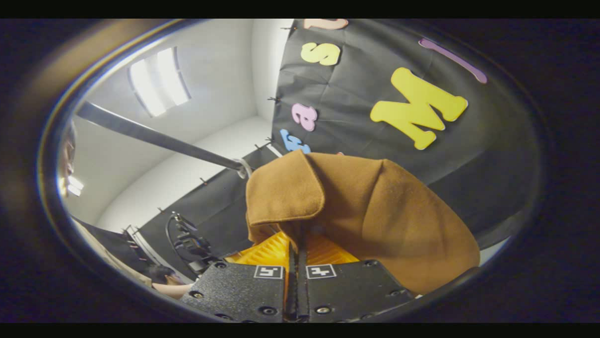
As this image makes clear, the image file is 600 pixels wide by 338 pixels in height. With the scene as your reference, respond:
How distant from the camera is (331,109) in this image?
649 millimetres

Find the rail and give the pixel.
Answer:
[160,138]

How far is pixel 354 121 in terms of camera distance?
1.961ft

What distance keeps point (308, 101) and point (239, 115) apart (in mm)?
1555

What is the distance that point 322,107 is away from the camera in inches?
26.79

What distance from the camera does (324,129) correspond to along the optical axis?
2.536ft

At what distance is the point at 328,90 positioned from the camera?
0.578 metres

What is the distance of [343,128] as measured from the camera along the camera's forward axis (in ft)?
2.207

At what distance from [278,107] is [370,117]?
0.624m

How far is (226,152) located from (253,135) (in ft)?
1.388

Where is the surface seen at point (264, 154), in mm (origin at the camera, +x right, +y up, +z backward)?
(-297, 140, -1253)

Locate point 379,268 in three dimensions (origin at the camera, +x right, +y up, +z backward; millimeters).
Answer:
(46, -61, -55)

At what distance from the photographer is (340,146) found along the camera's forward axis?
0.763 m

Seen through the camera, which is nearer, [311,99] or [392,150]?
[392,150]

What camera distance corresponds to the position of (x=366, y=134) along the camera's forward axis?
59.3 cm

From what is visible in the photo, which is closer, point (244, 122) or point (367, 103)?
point (367, 103)

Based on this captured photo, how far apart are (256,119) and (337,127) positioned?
1475 millimetres

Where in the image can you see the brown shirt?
[373,211]
